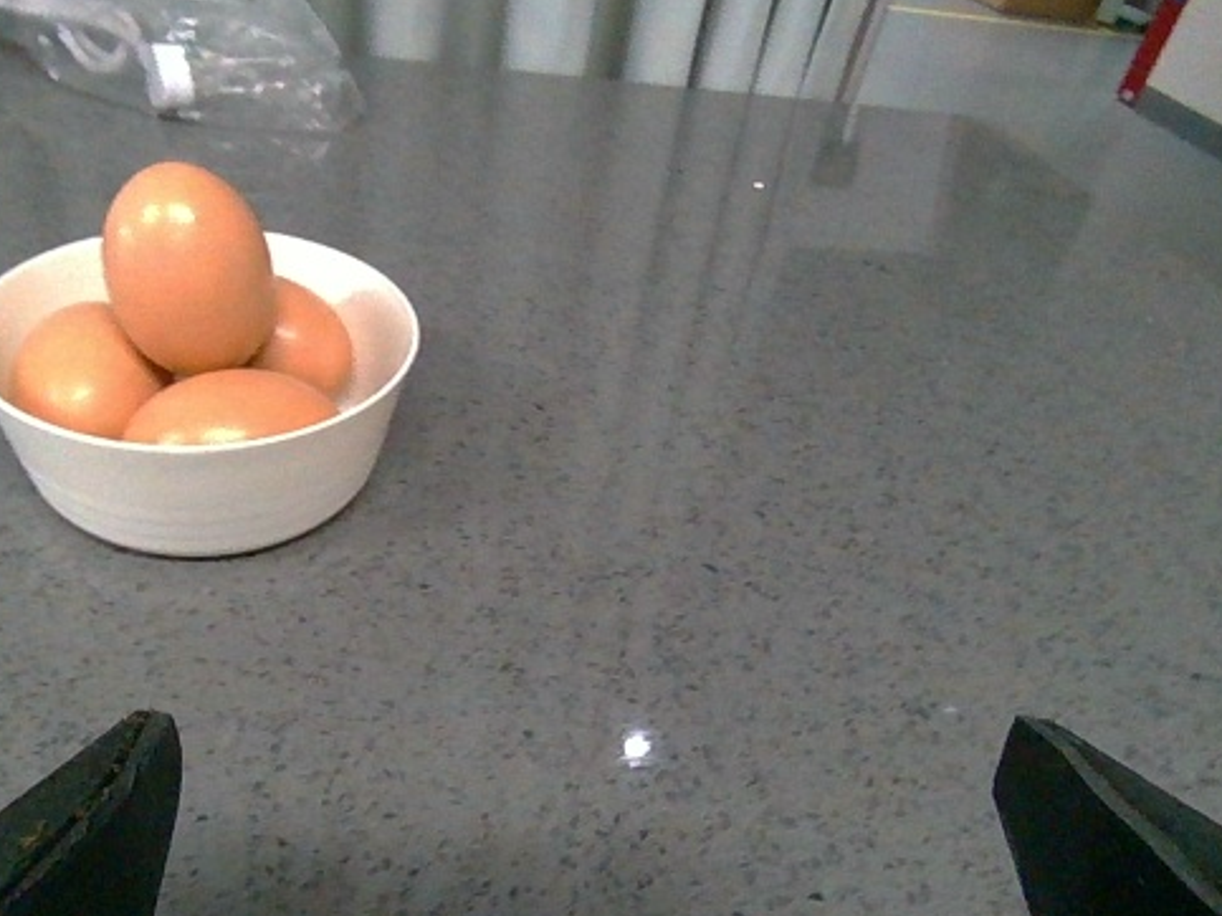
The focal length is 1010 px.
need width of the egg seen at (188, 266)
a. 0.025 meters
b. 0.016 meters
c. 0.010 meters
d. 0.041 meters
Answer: d. 0.041 meters
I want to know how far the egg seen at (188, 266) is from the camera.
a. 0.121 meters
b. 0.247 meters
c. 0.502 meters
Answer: b. 0.247 meters
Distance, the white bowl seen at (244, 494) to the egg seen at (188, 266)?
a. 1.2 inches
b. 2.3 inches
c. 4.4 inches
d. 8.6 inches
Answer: b. 2.3 inches
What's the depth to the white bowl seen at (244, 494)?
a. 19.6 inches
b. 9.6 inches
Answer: b. 9.6 inches
